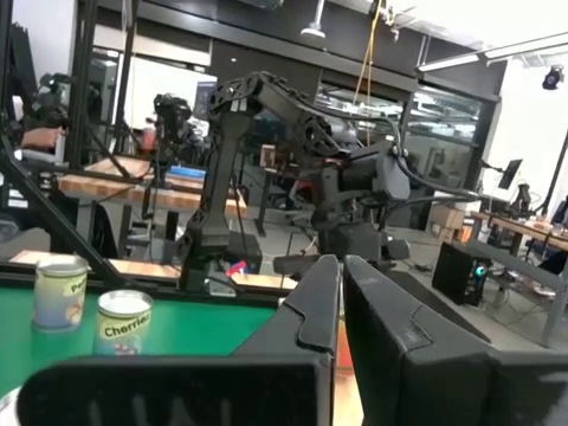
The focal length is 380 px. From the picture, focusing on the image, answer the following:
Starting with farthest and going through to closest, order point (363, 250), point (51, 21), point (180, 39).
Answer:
point (180, 39) → point (51, 21) → point (363, 250)

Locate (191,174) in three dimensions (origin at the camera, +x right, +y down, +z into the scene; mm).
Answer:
(-479, -201, 2054)

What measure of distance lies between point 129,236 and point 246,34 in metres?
3.181

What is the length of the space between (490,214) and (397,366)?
12.400 feet

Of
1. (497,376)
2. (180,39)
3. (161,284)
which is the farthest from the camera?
(180,39)

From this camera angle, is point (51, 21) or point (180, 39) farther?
point (180, 39)

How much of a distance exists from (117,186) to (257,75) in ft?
3.941

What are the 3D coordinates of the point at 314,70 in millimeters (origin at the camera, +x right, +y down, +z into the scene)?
(371, -1731, 4675)

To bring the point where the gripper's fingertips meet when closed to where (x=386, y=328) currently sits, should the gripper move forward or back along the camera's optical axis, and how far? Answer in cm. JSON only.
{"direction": "back", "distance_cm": 4.2}

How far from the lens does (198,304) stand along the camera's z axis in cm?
75.9

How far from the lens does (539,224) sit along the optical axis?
3130mm

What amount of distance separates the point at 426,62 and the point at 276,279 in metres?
4.824

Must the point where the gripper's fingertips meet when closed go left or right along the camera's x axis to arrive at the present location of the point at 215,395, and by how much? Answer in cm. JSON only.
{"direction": "left", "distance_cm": 2.4}

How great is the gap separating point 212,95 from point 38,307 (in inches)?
16.89

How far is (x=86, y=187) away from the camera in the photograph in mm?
1593

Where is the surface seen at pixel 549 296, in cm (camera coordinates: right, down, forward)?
(222.5, 69.9, 307.0)

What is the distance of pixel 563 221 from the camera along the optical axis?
122.08 inches

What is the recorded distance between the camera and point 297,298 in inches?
3.09

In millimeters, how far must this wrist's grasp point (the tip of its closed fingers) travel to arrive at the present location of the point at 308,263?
380

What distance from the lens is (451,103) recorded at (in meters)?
4.945

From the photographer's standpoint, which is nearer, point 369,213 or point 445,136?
point 369,213

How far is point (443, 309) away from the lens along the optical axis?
3105 mm

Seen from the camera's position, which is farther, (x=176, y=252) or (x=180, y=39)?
(x=180, y=39)

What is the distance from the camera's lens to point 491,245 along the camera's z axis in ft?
11.126

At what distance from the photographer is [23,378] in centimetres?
48.9

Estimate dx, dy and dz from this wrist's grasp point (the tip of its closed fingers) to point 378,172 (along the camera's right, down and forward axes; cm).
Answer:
(9.4, -6.7, 34.6)

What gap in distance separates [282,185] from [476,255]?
2.202m
